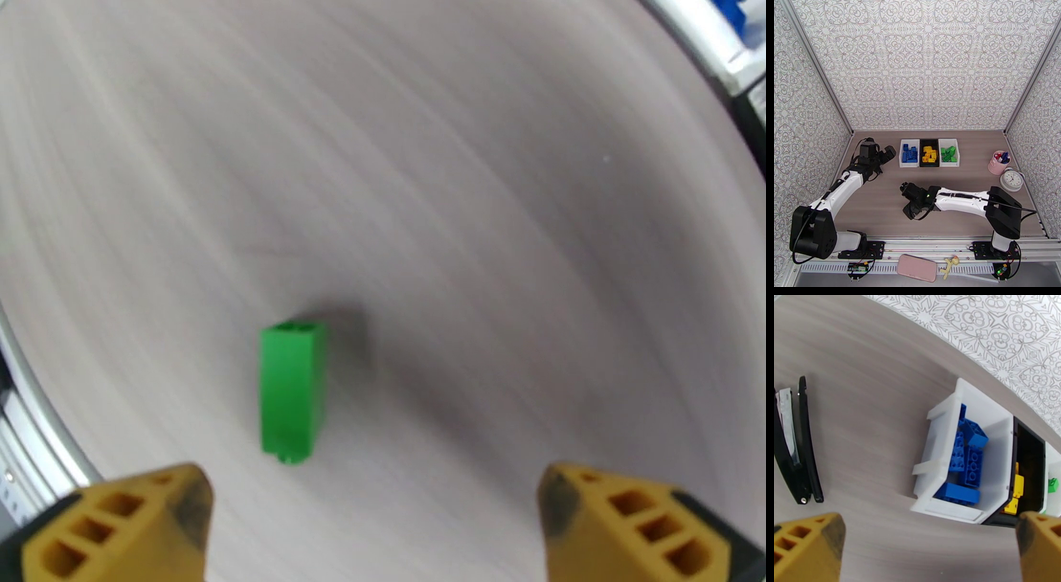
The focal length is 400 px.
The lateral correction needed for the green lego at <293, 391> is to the left.
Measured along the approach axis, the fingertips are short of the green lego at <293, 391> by 0.028 meters.
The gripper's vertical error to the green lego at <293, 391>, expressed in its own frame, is 0.009 meters up.
